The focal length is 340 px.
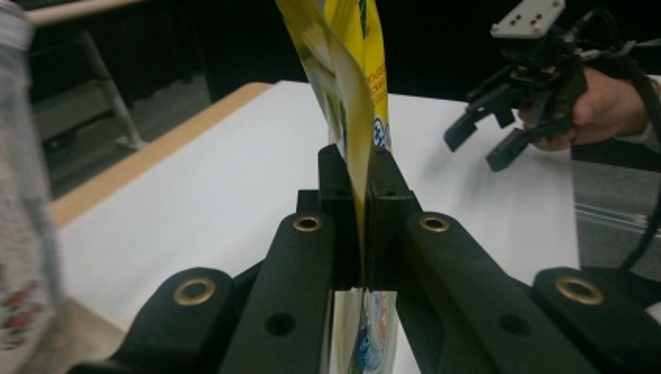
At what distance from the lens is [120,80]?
2025 mm

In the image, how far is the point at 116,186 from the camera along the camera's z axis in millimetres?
467

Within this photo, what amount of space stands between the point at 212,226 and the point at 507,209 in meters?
0.32

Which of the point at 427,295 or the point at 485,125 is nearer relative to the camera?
the point at 427,295

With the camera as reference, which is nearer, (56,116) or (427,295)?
(427,295)

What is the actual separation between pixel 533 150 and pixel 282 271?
0.49 m

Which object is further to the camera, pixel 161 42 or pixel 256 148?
pixel 161 42

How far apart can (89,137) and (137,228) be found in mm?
1935

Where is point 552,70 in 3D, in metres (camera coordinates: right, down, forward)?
(0.215, -0.111, 0.321)

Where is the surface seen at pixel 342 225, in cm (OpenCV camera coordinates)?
(0.3, 1.0, 8.7)

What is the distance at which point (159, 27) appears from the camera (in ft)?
6.93

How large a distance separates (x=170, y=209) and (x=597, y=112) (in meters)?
0.46

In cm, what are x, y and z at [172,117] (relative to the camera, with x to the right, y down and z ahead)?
(-93.3, -41.0, 200.6)

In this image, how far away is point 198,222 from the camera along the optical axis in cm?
37.4

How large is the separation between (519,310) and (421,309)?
22mm

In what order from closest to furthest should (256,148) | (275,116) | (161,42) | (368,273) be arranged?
(368,273) < (256,148) < (275,116) < (161,42)

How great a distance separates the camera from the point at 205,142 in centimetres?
52.8

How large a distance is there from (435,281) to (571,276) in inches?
0.99

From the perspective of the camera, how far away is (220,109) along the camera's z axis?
640 millimetres

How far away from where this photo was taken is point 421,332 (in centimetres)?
7.3

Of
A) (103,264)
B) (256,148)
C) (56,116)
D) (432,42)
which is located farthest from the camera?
(56,116)

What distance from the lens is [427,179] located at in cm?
41.4

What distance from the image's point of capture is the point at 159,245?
0.35 metres
